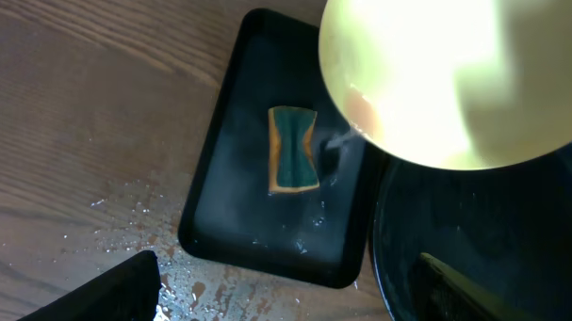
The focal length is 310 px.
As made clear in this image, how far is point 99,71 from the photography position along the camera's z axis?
1.078 ft

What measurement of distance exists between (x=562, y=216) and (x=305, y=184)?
0.374 metres

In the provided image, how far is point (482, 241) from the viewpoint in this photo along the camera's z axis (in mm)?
388

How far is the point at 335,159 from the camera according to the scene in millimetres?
365

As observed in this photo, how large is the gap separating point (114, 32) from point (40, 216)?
209mm

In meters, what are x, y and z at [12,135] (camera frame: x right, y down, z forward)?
(-0.275, -0.026, 0.304)

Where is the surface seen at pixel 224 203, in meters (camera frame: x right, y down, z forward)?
(-0.067, 0.047, 0.333)

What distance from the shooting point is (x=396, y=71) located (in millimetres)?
219

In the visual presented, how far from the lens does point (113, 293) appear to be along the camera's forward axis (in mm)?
71

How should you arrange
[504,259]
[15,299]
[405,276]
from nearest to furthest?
[15,299] < [405,276] < [504,259]

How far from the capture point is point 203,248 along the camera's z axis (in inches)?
12.72

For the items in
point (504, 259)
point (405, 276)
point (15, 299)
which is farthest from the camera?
point (504, 259)

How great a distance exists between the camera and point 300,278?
1.101 ft

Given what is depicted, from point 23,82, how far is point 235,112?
218 mm

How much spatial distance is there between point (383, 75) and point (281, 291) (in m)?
0.246

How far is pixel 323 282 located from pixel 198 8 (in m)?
0.347

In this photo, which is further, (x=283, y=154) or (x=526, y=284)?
(x=526, y=284)

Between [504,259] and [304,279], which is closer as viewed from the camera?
[304,279]

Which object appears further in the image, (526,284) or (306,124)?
(526,284)

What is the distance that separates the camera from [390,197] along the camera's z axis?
1.207 feet

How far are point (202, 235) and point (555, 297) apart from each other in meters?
0.458

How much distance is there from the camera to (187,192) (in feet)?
1.078

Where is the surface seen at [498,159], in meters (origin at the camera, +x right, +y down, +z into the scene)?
(0.156, -0.001, 0.224)
